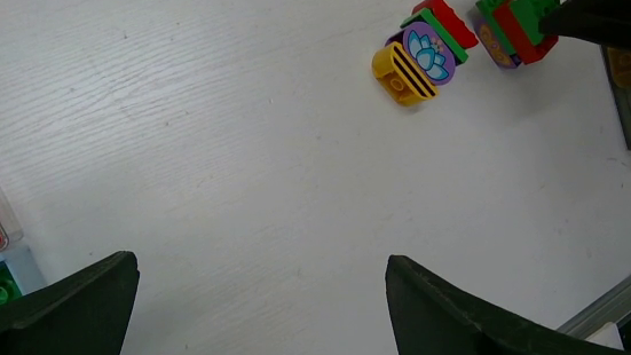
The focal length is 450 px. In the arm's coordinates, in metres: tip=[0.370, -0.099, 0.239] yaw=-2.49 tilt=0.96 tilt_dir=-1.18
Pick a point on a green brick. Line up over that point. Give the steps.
Green brick: pixel (534, 0)
Going straight down, the gripper lands at: (173, 241)
Offset right in the image ≈ 0.305 m
Offset up in the image ≈ 0.213 m
Image right, in the arm's axes = (cos(yaw), sin(yaw)) = (cos(-2.49), sin(-2.49)) = (-0.795, -0.606)
Image up, in the arm's axes = (-sin(yaw), cos(yaw)) = (0.606, -0.795)
Move = offset right × image right + offset up × image up = 0.305 × (-0.795, -0.606) + 0.213 × (0.606, -0.795) = (-0.113, -0.354) m
Goal = tip + move = (0.370, -0.099) + (-0.113, -0.354) = (0.257, -0.453) m
Distance to move = √((-0.113)² + (-0.354)²) = 0.372 m
Lined up already (within 0.02 m)? 0.372 ≥ 0.02, so no
